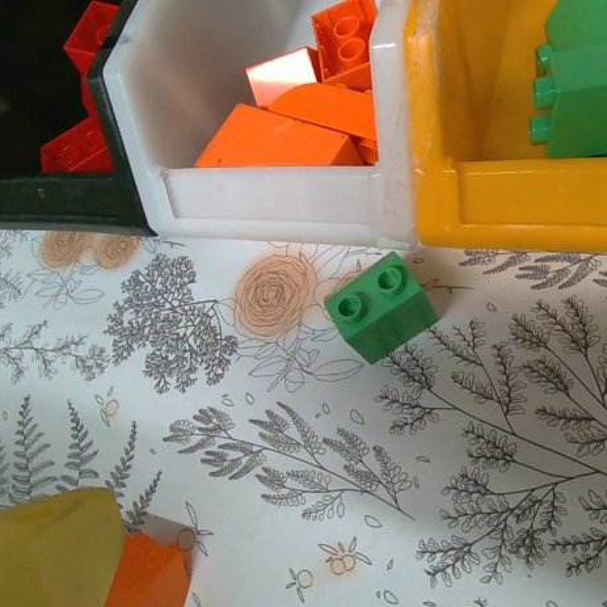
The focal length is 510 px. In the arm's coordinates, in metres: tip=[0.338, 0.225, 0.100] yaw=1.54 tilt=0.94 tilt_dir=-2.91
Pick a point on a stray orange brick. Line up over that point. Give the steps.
Stray orange brick: pixel (143, 582)
Going straight down, the gripper lands at: (456, 531)
Offset right in the image ≈ -0.105 m
Offset up in the image ≈ -0.014 m
Image right, in the arm's axes = (cos(yaw), sin(yaw)) = (cos(1.54), sin(1.54)) = (0.031, 1.000)
Image up, in the arm's axes = (-sin(yaw), cos(yaw)) = (-1.000, 0.031)
Move = offset right * image right + offset up * image up = -0.105 * (0.031, 1.000) + (-0.014) * (-1.000, 0.031) = (0.011, -0.105) m
Goal = tip + move = (0.338, 0.225) + (0.011, -0.105) = (0.349, 0.120) m
Distance to move = sqrt(0.011^2 + (-0.105)^2) = 0.106 m
Lined up to begin with (within 0.02 m)? 0.106 >= 0.02, so no
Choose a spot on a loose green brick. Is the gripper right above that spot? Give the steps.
Loose green brick: pixel (382, 308)
Going straight down, the gripper lands at: (456, 531)
Offset right in the image ≈ -0.012 m
Offset up in the image ≈ 0.068 m
Image right, in the arm's axes = (cos(yaw), sin(yaw)) = (cos(1.54), sin(1.54)) = (0.031, 1.000)
Image up, in the arm's axes = (-sin(yaw), cos(yaw)) = (-1.000, 0.031)
Move = offset right * image right + offset up * image up = -0.012 * (0.031, 1.000) + 0.068 * (-1.000, 0.031) = (-0.068, -0.010) m
Goal = tip + move = (0.338, 0.225) + (-0.068, -0.010) = (0.270, 0.215) m
Distance to move = sqrt((-0.068)^2 + (-0.010)^2) = 0.069 m
Lined up (within 0.02 m)? 0.069 >= 0.02, so no
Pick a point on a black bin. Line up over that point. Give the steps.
Black bin: pixel (59, 202)
Going straight down, the gripper lands at: (456, 531)
Offset right in the image ≈ -0.168 m
Offset up in the image ≈ 0.148 m
Image right, in the arm's axes = (cos(yaw), sin(yaw)) = (cos(1.54), sin(1.54)) = (0.031, 1.000)
Image up, in the arm's axes = (-sin(yaw), cos(yaw)) = (-1.000, 0.031)
Move = offset right * image right + offset up * image up = -0.168 * (0.031, 1.000) + 0.148 * (-1.000, 0.031) = (-0.153, -0.163) m
Goal = tip + move = (0.338, 0.225) + (-0.153, -0.163) = (0.185, 0.062) m
Distance to move = sqrt((-0.153)^2 + (-0.163)^2) = 0.224 m
Lined up to begin with (within 0.02 m)? 0.224 >= 0.02, so no
